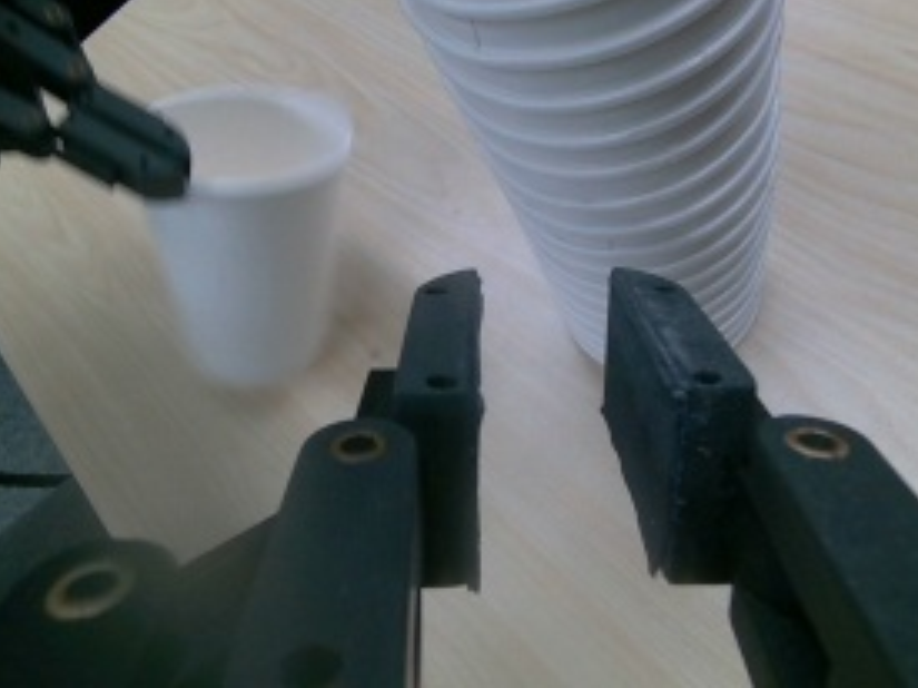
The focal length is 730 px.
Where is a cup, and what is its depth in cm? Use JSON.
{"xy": [242, 235], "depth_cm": 27.3}
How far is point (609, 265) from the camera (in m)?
0.22
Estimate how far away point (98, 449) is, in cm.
38.0
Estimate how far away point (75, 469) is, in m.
0.38
